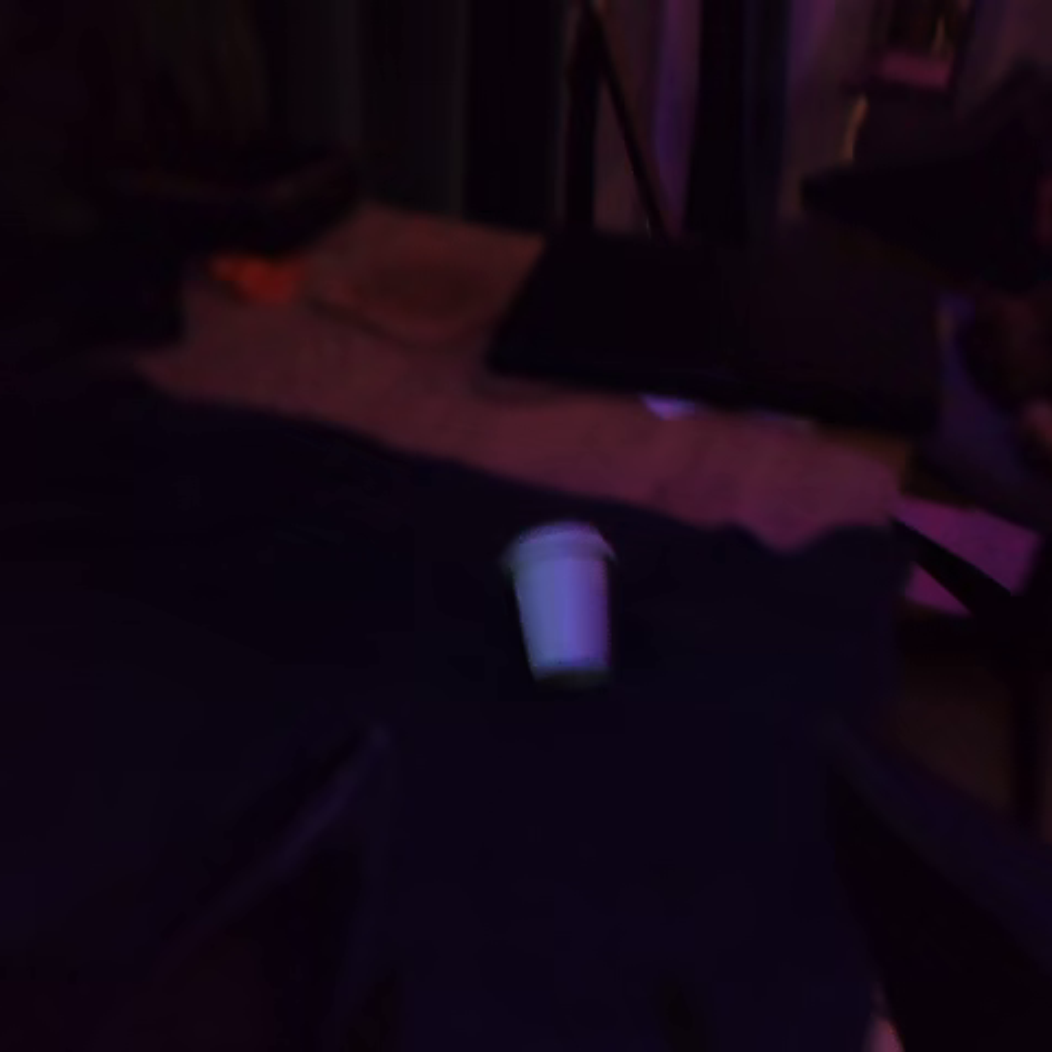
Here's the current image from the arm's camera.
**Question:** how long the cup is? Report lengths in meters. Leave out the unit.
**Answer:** 0.048

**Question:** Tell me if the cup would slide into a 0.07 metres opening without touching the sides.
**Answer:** yep

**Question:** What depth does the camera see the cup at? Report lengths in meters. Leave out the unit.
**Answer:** 0.301

